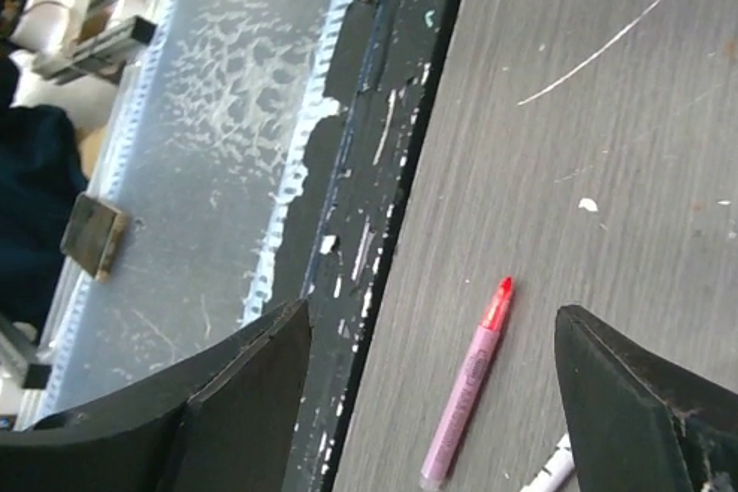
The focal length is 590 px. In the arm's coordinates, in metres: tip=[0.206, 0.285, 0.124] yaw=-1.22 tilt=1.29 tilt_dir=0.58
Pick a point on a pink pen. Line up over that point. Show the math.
Pink pen: at (466, 397)
Spot straight below the gripper: (613, 363)
Gap right in the picture ≈ -0.070 m
Gap up in the picture ≈ -0.010 m
Picture right, in the arm's axes = (cos(yaw), sin(yaw)) = (cos(-1.22), sin(-1.22)) = (0.344, -0.939)
Picture up, in the arm's axes = (-sin(yaw), cos(yaw)) = (0.939, 0.344)
Move = gap right × picture right + gap up × picture up = -0.070 × (0.344, -0.939) + (-0.010) × (0.939, 0.344) = (-0.033, 0.062) m
Target = tip + move = (0.206, 0.285) + (-0.033, 0.062) = (0.173, 0.347) m
Length of the move = √((-0.033)² + 0.062²) = 0.070 m
Lined up to begin with (within 0.02 m)? 0.070 ≥ 0.02, so no
